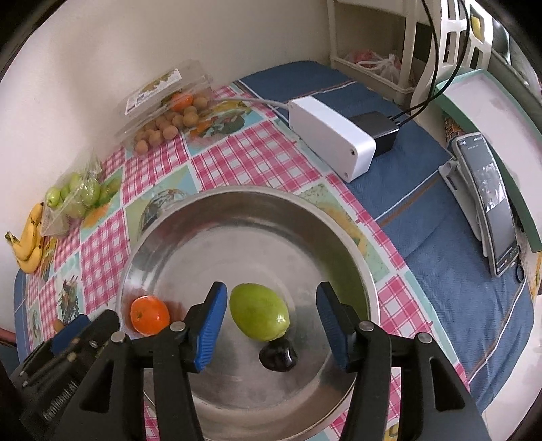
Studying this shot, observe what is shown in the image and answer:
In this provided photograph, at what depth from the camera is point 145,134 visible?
0.259 meters

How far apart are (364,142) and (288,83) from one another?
0.786 ft

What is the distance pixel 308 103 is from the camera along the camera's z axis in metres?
0.201

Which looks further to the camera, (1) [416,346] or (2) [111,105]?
(2) [111,105]

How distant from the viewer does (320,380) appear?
0.433ft

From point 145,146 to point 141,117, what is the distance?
0.072 m

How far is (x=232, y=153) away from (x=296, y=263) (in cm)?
16.0

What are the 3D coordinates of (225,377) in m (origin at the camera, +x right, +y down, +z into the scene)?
(-0.039, 0.127, 0.148)

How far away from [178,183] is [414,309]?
0.965 ft

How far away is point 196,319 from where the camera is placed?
8.1cm

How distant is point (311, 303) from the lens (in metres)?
0.164

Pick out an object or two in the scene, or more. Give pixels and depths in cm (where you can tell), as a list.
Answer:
- steel bowl (237, 192): 18.2 cm
- white box (334, 139): 18.3 cm
- phone (491, 204)
- green fruit (259, 312): 13.7 cm
- small dark plum (278, 356): 13.1 cm

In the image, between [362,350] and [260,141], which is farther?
[260,141]

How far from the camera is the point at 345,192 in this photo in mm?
201

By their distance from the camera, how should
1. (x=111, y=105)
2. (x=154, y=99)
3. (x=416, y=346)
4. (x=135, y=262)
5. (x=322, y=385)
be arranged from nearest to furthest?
1. (x=416, y=346)
2. (x=322, y=385)
3. (x=135, y=262)
4. (x=154, y=99)
5. (x=111, y=105)

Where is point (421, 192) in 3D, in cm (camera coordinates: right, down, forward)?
(17.0, -4.6, 18.5)

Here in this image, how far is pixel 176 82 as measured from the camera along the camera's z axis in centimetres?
22.2

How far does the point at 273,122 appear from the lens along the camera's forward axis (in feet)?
0.837
